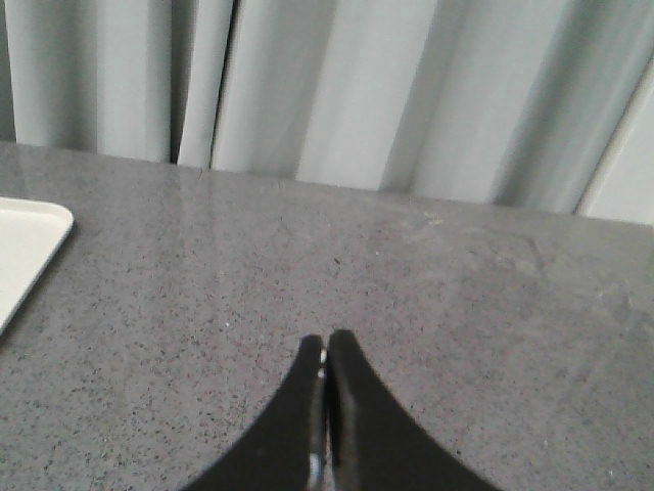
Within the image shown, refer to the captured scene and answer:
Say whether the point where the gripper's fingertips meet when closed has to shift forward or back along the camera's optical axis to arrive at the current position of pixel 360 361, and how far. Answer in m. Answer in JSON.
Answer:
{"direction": "back", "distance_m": 0.020}

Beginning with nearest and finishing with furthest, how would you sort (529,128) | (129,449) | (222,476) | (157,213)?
(222,476) → (129,449) → (157,213) → (529,128)

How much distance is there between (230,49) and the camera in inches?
23.43

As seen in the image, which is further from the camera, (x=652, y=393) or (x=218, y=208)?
(x=218, y=208)

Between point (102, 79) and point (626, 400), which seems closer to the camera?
point (626, 400)

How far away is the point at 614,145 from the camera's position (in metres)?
0.700

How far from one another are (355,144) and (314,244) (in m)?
0.190

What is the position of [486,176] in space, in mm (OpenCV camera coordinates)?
(228, -80, 708)

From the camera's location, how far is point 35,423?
0.316 metres

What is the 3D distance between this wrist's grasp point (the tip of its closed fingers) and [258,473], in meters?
0.054

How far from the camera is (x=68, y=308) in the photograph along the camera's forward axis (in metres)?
0.405

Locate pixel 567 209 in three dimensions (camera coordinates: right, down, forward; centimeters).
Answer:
(36.2, -3.6, 75.4)

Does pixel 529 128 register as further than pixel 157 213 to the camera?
Yes

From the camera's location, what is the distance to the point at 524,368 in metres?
0.442

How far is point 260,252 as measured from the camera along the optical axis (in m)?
0.522

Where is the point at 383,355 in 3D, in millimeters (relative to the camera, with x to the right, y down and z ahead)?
(50, 102, 425)

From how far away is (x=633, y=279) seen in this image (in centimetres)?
61.1

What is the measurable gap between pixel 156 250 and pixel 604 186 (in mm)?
615

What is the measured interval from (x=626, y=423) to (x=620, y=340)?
11.8cm

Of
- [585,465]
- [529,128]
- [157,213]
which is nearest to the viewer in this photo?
[585,465]

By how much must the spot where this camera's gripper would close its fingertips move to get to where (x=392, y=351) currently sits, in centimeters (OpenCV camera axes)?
(5.6, 6.8, 31.4)

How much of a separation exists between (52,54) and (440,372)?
55.1 cm

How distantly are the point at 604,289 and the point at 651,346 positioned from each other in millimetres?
91

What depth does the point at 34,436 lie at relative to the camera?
12.19 inches

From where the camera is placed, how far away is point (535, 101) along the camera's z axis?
2.159ft

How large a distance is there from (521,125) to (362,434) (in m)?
0.673

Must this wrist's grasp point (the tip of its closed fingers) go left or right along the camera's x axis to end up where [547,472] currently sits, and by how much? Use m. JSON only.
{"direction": "right", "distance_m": 0.153}
